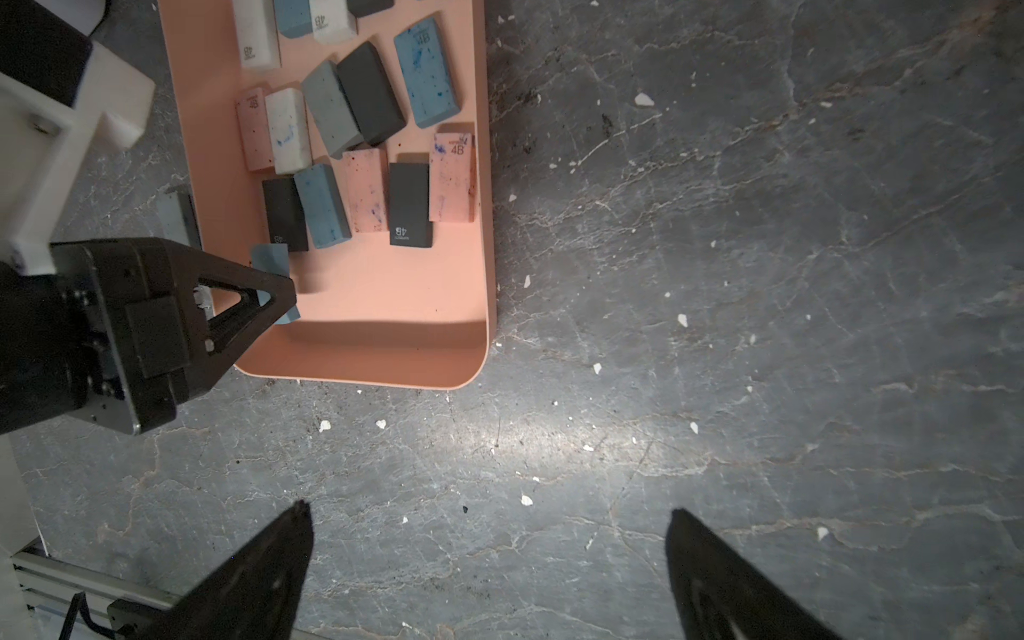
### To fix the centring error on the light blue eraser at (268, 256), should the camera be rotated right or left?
Left.

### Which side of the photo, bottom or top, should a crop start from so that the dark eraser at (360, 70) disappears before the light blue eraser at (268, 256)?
Top.

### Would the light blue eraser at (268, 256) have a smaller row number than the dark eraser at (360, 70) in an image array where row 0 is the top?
No.

